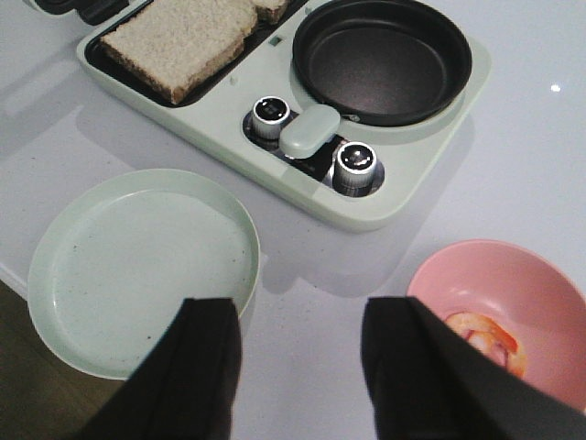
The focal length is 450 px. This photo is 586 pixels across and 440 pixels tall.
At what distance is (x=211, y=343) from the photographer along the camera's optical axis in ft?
0.331

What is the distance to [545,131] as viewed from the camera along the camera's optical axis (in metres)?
0.482

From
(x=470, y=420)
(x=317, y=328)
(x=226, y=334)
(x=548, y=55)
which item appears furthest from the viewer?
(x=548, y=55)

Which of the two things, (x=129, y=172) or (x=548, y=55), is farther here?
(x=548, y=55)

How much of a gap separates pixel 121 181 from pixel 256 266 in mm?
154

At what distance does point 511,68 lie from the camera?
0.529 m

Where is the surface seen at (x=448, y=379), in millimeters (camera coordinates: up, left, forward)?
(-30, -28, 80)

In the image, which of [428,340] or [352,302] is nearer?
[428,340]

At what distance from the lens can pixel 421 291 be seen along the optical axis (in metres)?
0.342

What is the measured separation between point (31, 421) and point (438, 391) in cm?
127.4

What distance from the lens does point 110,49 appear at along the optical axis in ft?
1.423

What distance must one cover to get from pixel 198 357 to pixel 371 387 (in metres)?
0.039

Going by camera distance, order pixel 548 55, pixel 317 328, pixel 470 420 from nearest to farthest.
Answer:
pixel 470 420, pixel 317 328, pixel 548 55

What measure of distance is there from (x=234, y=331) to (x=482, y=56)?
0.432 m

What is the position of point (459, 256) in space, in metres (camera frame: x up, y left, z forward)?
(-0.036, -0.130, 0.349)

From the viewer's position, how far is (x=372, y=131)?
39.8 cm

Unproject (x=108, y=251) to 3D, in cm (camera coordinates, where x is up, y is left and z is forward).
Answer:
(-3.7, 15.8, 39.5)

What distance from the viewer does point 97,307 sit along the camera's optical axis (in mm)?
369

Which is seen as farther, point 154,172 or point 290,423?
point 154,172

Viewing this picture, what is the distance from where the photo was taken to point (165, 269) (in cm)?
38.7

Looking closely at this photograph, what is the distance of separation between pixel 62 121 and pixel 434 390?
19.38 inches

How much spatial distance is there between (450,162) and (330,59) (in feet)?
0.523

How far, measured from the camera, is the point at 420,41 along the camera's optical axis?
46.6 centimetres
